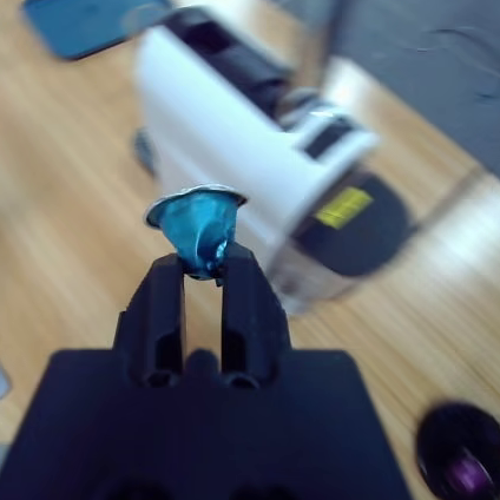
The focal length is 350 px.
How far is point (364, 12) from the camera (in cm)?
178.3
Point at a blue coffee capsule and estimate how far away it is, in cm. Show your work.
Pixel: (198, 227)
Edges: (149, 209), (233, 241)
Size in pixels = √((233 - 149)² + (241 - 209)²) = 90 px
Actual size ≈ 3.1 cm
Depth = focal length × actual size / size in pixels = 350 × 3.1 / 90 = 12.1 cm
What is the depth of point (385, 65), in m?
1.647
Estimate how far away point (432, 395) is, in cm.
40.0
